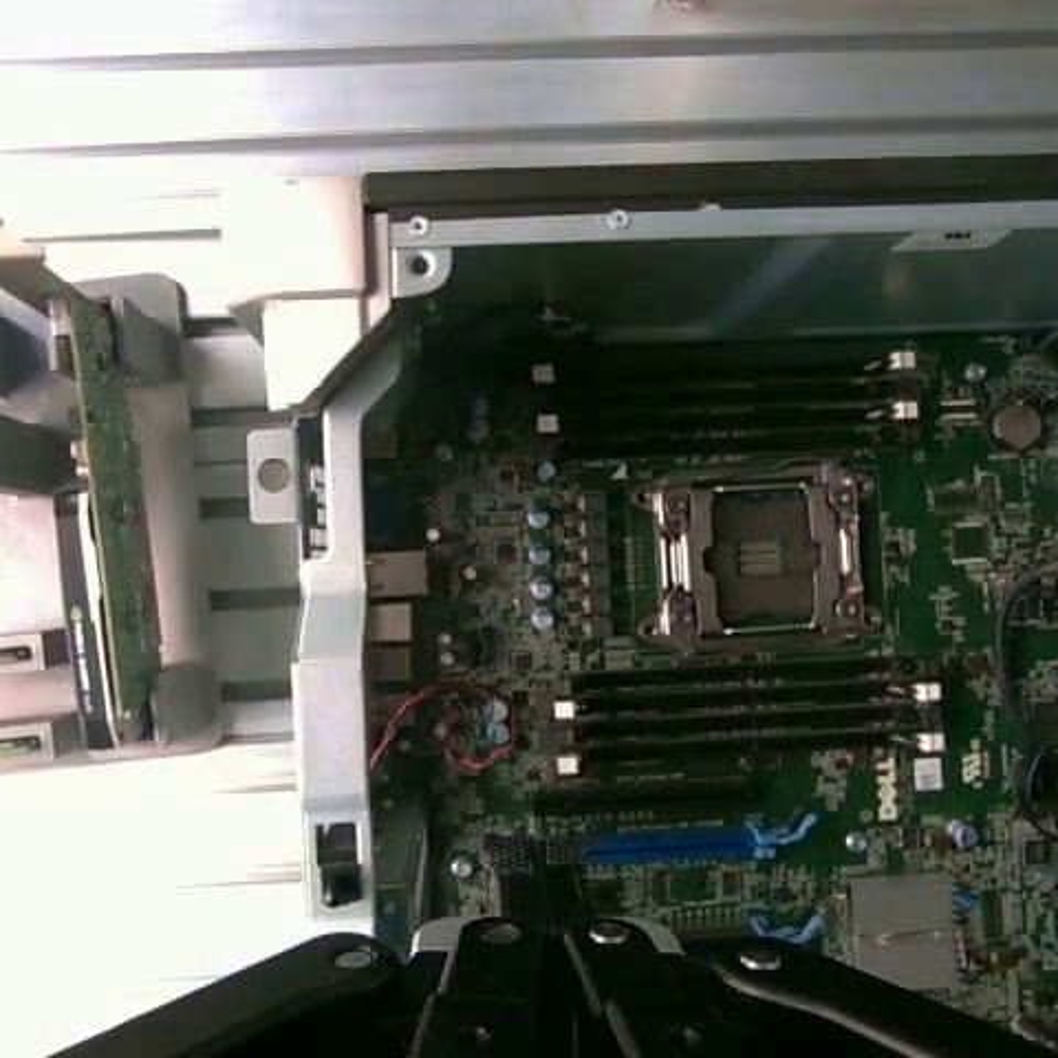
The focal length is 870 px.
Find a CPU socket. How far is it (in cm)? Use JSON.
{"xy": [761, 545], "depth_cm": 36.2}
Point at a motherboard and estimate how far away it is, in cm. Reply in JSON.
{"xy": [686, 585], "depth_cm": 35.6}
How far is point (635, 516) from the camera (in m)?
0.364
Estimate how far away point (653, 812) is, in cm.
36.1
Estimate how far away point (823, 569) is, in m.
0.359
